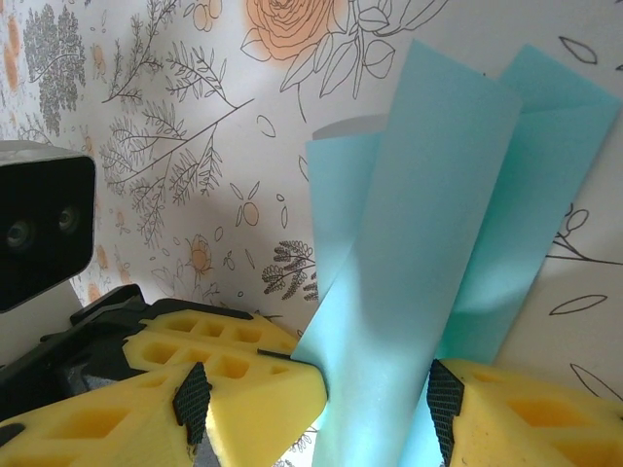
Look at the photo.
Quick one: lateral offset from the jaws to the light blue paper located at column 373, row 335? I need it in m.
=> 0.014 right
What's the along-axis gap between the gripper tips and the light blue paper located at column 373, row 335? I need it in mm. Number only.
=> 7
